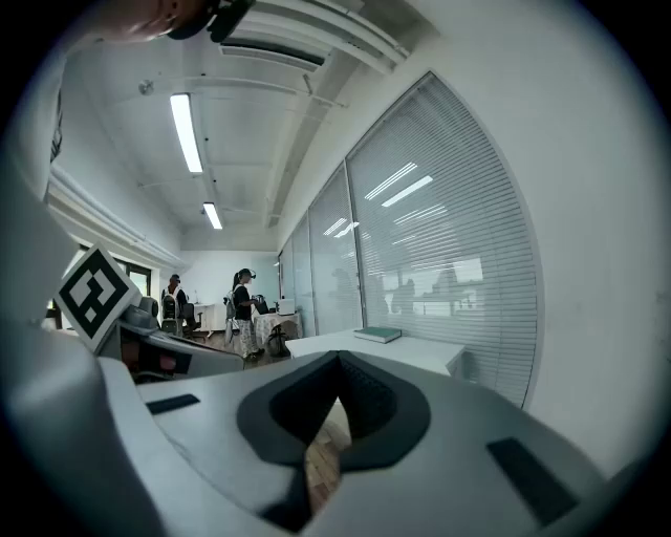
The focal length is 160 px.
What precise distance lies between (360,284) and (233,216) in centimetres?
458.1

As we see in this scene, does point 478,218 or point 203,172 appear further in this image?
point 203,172

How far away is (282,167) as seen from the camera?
261.8 centimetres

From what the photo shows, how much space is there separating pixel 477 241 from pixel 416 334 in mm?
563

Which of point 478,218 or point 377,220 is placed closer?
point 478,218

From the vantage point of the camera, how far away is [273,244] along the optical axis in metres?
4.650

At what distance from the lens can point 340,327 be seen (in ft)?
5.007

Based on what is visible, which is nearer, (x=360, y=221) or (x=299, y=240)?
(x=360, y=221)

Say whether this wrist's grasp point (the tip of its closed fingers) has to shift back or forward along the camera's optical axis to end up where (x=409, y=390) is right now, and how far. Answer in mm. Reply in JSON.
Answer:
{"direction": "back", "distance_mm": 53}

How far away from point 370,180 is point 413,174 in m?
0.410

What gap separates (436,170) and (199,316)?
499.5 cm

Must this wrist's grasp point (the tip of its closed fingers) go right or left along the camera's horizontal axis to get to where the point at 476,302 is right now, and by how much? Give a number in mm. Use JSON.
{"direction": "right", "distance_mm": 598}

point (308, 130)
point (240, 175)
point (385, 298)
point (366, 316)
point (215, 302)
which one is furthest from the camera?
point (215, 302)

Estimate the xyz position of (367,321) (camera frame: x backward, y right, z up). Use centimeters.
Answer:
(-117.4, 23.4, -40.0)

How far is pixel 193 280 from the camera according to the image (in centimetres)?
356.5

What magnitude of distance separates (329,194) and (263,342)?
7.800ft

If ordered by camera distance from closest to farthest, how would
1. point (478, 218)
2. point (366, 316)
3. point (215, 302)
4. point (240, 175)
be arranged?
point (478, 218)
point (366, 316)
point (240, 175)
point (215, 302)

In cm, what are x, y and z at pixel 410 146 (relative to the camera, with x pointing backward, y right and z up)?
(-79.6, 46.1, 77.4)

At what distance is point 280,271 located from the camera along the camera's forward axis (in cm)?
441.2

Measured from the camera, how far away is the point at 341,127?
1.500 meters

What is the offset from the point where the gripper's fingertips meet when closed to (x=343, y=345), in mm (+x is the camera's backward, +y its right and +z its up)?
(-706, 42, -361)

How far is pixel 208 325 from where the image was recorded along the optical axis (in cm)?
351.1

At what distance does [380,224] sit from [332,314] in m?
1.046

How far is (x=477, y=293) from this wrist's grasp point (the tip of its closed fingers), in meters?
0.739

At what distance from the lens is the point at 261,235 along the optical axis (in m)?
4.558

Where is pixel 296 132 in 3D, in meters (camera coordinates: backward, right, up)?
(-1.951, -0.626, 2.101)

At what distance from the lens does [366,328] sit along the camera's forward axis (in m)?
1.010
